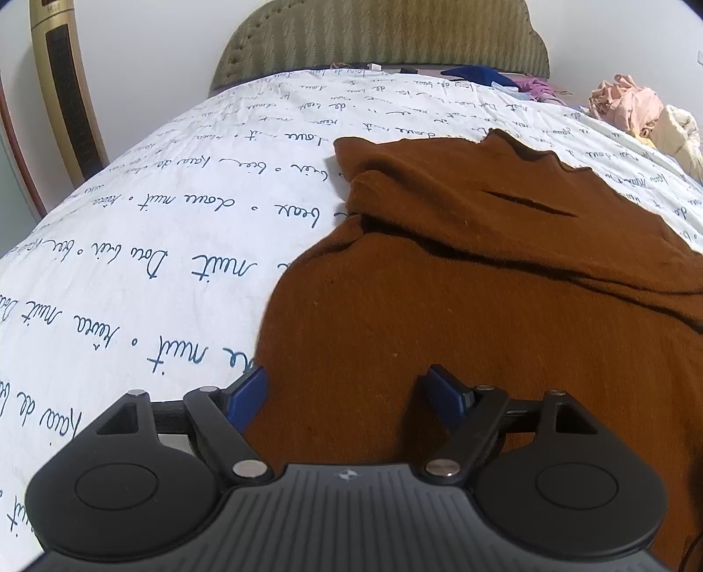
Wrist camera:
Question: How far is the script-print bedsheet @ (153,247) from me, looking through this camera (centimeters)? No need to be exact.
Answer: 22 centimeters

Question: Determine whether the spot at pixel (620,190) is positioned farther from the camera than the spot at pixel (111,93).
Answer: no

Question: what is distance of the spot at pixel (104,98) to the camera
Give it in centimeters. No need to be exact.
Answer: 72 centimeters

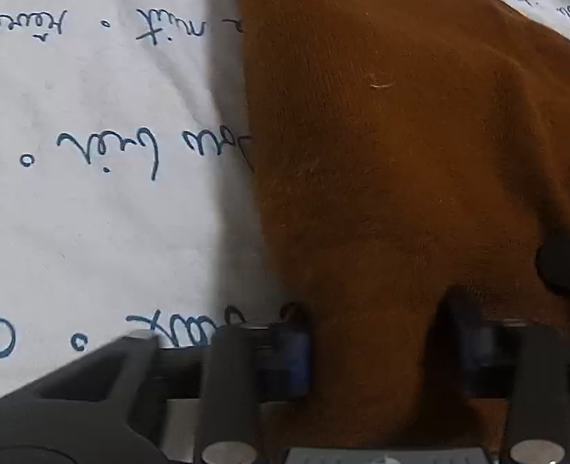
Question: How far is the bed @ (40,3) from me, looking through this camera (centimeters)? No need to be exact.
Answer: 20 centimeters

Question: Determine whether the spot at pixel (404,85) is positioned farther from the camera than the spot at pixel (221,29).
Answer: no

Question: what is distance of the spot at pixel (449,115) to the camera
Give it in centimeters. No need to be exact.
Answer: 17 centimeters

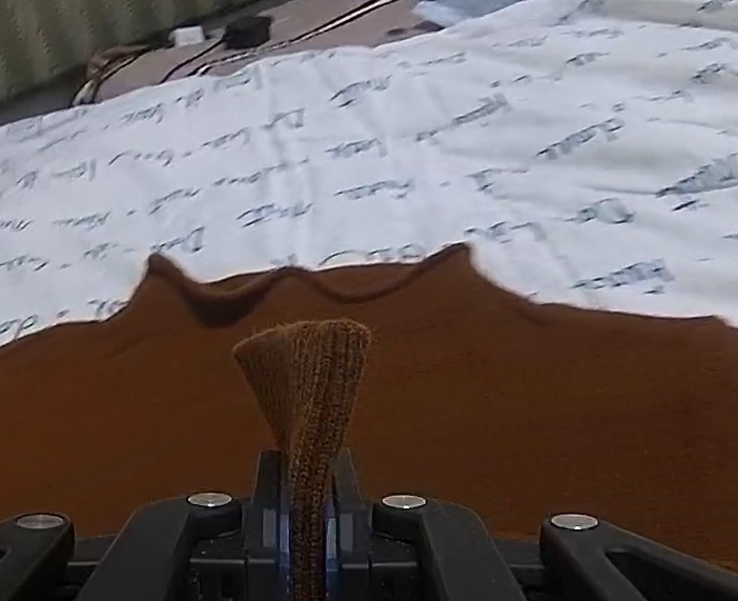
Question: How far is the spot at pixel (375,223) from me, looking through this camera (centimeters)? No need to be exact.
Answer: 42 centimeters

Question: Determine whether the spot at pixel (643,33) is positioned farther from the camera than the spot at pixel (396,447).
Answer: yes

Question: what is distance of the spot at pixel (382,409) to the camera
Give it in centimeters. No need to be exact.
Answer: 28 centimeters

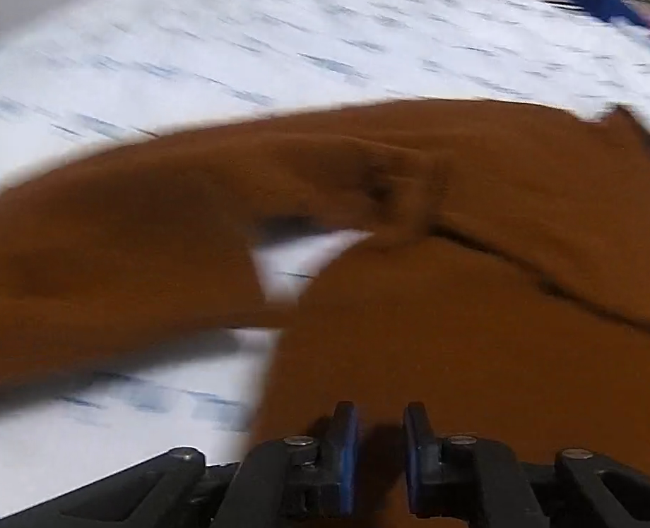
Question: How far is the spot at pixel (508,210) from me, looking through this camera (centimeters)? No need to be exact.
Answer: 25 centimeters

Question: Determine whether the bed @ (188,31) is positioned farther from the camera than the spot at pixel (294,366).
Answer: yes

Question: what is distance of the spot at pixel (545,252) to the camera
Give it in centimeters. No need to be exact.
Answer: 24 centimeters

